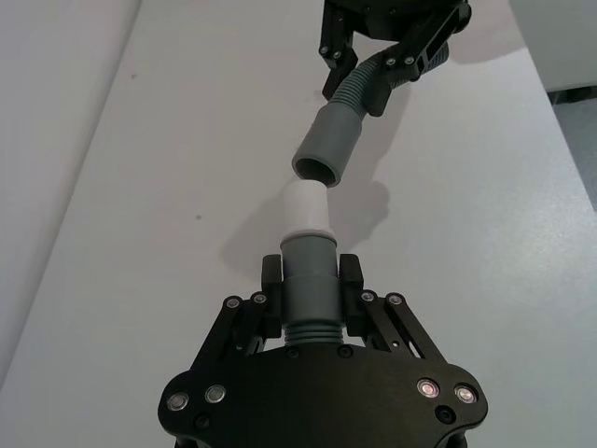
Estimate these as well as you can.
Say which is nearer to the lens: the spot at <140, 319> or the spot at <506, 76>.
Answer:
the spot at <140, 319>
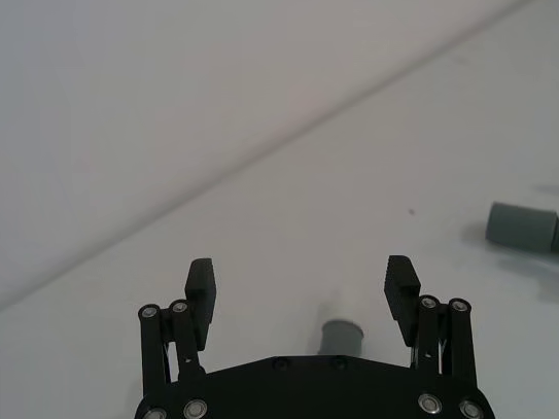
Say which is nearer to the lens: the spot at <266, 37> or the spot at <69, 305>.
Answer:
the spot at <69, 305>
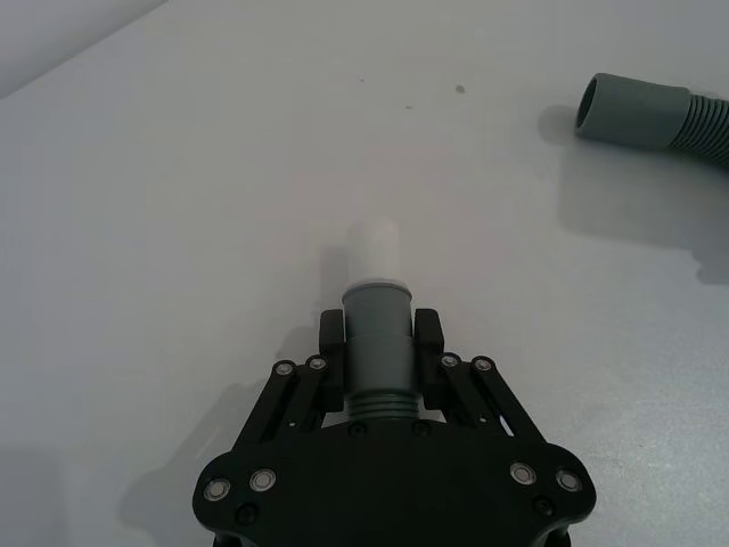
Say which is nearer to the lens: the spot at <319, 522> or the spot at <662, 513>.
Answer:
the spot at <319, 522>
